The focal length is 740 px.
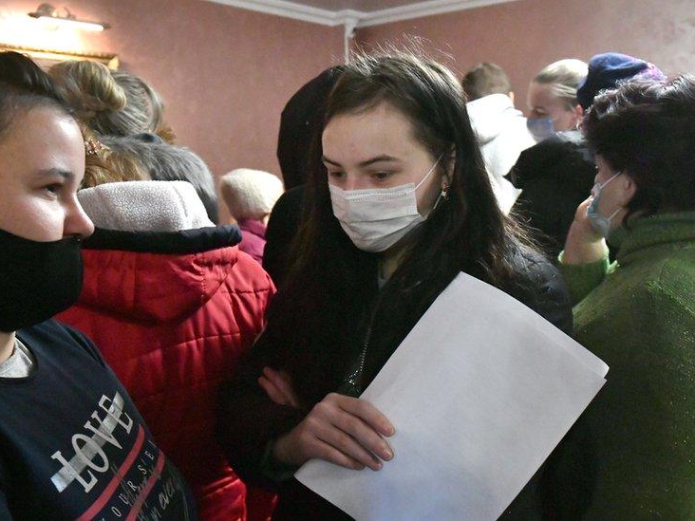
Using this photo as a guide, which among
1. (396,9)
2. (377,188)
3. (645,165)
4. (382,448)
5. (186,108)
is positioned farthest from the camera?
(396,9)

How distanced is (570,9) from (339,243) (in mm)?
4625

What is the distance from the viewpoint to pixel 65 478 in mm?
797

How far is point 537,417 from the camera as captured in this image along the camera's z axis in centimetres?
94

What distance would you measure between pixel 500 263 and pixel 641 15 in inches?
179

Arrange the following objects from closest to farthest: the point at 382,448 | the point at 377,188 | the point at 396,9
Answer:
the point at 382,448 < the point at 377,188 < the point at 396,9

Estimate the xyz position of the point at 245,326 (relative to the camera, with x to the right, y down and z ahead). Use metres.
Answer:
(-0.18, 0.12, 1.31)

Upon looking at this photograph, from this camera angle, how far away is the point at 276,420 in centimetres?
108

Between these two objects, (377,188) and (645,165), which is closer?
(377,188)

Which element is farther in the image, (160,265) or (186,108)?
(186,108)

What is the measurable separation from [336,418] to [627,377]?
0.52 m

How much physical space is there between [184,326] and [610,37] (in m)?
4.69

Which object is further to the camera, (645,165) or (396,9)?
(396,9)

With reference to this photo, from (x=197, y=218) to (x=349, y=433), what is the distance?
0.46 meters

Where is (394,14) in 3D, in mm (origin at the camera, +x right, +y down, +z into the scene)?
(386, -2033, 6129)

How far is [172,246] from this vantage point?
1122 millimetres

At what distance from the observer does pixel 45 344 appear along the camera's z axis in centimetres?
96

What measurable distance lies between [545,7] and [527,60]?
0.38 meters

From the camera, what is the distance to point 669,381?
1.17 meters

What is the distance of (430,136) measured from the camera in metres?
1.12

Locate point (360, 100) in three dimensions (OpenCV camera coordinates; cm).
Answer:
(2, -24, 109)

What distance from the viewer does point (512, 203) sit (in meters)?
2.26

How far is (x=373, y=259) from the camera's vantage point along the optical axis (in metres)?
1.24
